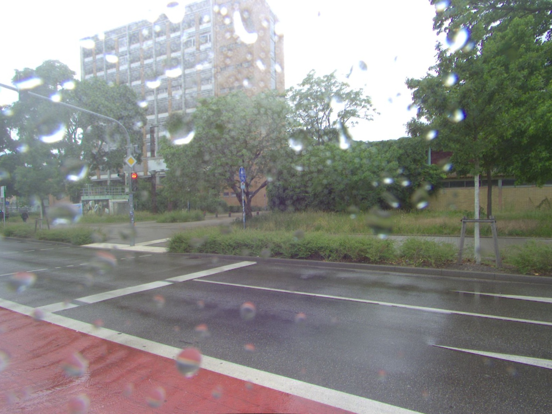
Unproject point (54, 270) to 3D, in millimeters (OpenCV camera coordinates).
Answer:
(-5947, 1638, 8776)

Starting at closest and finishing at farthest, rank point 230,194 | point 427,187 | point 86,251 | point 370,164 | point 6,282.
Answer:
point 6,282 → point 86,251 → point 370,164 → point 427,187 → point 230,194

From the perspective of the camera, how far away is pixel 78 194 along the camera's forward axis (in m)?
45.2

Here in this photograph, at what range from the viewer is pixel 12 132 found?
1759 inches

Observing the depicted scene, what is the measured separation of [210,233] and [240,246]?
4.96 feet

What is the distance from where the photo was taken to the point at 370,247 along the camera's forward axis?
941 cm

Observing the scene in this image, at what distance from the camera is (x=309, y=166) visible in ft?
59.7

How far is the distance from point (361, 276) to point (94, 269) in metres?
6.97

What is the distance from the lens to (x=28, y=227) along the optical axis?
20402mm

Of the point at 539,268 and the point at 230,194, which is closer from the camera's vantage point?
the point at 539,268

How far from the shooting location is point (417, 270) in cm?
813

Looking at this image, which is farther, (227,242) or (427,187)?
(427,187)

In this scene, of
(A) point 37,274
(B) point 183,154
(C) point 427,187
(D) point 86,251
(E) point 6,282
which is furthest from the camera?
(C) point 427,187

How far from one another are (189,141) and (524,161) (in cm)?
1432

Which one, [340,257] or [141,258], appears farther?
[141,258]

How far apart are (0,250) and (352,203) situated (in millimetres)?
19281

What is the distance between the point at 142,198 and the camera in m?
45.9

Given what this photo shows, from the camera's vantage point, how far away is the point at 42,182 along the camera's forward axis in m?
19.0

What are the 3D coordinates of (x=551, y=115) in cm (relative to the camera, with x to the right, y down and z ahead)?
(817, -261, 1058)

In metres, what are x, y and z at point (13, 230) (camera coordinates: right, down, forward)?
(-17.31, 1.51, 21.39)

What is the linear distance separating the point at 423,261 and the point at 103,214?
3373cm

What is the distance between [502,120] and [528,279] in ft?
11.9

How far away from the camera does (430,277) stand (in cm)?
786
